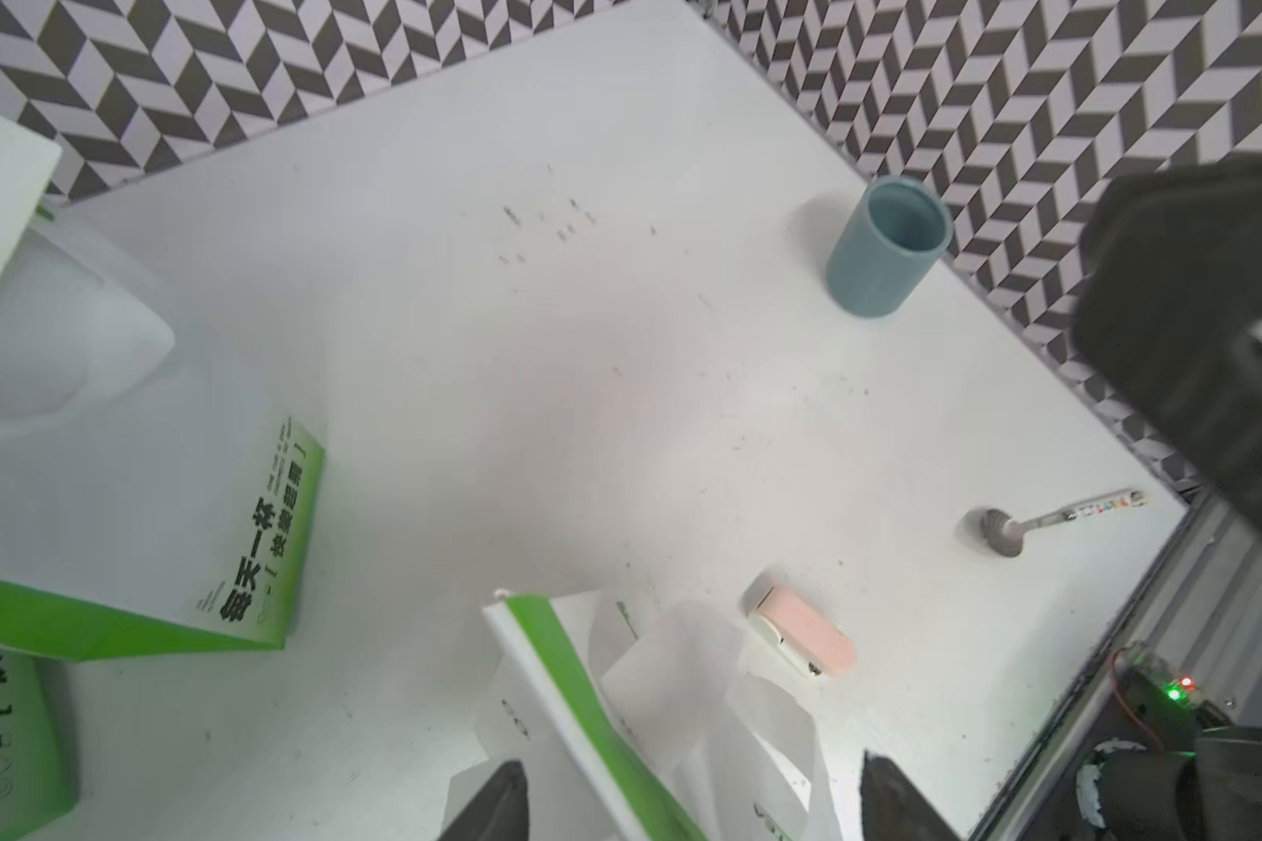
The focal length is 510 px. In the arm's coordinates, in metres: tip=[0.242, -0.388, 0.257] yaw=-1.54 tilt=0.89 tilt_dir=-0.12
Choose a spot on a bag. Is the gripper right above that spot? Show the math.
Bag: pixel (104, 472)
Spot straight below the gripper: (601, 742)
Offset right in the picture ~ -0.196 m
Offset up in the picture ~ 0.092 m
Picture right, in the arm's axes = (cos(yaw), sin(yaw)) = (cos(-1.54), sin(-1.54)) = (0.031, -1.000)
Picture up, in the arm's axes = (-sin(yaw), cos(yaw)) = (1.000, 0.031)
Move = offset right * picture right + offset up * picture up = -0.196 * (0.031, -1.000) + 0.092 * (1.000, 0.031) = (0.086, 0.199) m
New position = tip + move = (0.242, -0.388) + (0.086, 0.199) = (0.328, -0.189) m
Distance to move = sqrt(0.086**2 + 0.199**2) = 0.217 m
Lined up (within 0.02 m)? 0.217 >= 0.02, so no
